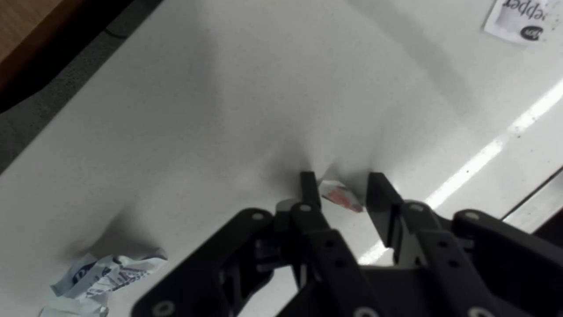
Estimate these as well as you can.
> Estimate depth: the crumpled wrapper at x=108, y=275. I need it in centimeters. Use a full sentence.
By my estimate, the crumpled wrapper at x=108, y=275 is 16.5 centimetres from the camera.
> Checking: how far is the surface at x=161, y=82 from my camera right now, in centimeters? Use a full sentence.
The distance from the camera to the surface at x=161, y=82 is 16.3 centimetres.
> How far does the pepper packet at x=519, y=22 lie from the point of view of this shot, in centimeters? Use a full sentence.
From the viewpoint of this photo, the pepper packet at x=519, y=22 is 16.2 centimetres away.
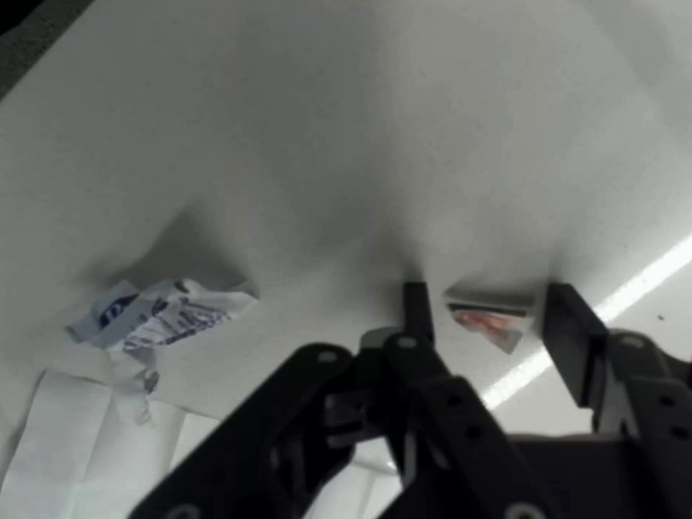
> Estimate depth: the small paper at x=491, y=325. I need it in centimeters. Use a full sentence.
By my estimate, the small paper at x=491, y=325 is 16.9 centimetres from the camera.
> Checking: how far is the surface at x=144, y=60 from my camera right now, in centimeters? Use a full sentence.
The distance from the camera to the surface at x=144, y=60 is 15.7 centimetres.
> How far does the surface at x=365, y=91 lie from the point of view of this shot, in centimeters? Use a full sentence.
From the viewpoint of this photo, the surface at x=365, y=91 is 15.5 centimetres away.
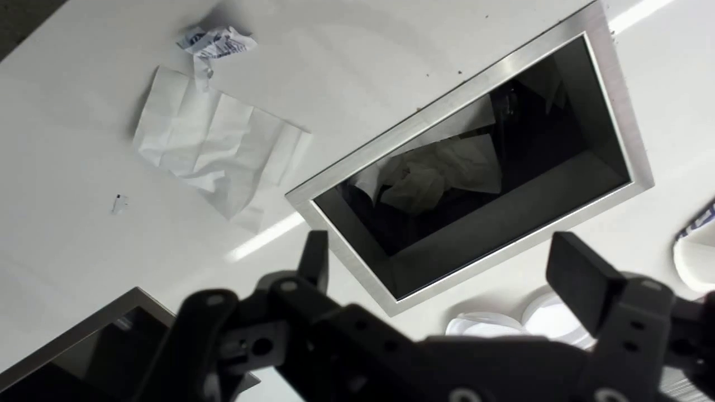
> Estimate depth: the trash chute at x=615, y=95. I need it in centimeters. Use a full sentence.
By my estimate, the trash chute at x=615, y=95 is 33.4 centimetres from the camera.
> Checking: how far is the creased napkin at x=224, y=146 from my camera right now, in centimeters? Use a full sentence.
The distance from the camera to the creased napkin at x=224, y=146 is 34.0 centimetres.
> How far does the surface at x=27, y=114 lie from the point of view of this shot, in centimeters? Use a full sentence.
From the viewpoint of this photo, the surface at x=27, y=114 is 32.2 centimetres away.
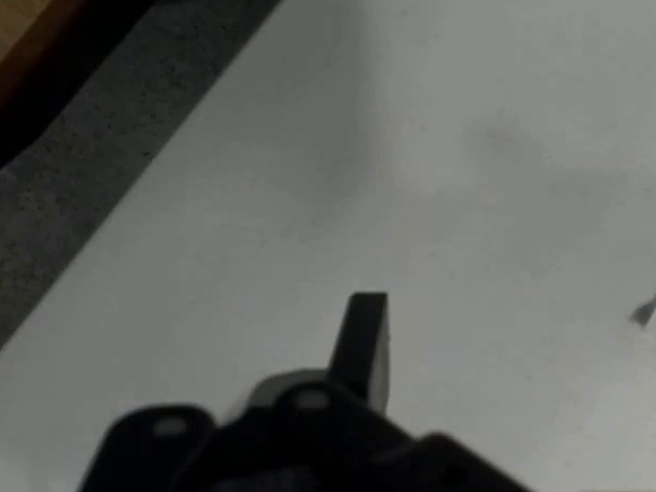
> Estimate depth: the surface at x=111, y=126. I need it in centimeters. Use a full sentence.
By my estimate, the surface at x=111, y=126 is 113.9 centimetres from the camera.
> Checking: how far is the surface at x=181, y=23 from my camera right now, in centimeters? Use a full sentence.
The distance from the camera to the surface at x=181, y=23 is 109.1 centimetres.
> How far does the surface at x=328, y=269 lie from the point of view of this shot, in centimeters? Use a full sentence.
From the viewpoint of this photo, the surface at x=328, y=269 is 20.4 centimetres away.
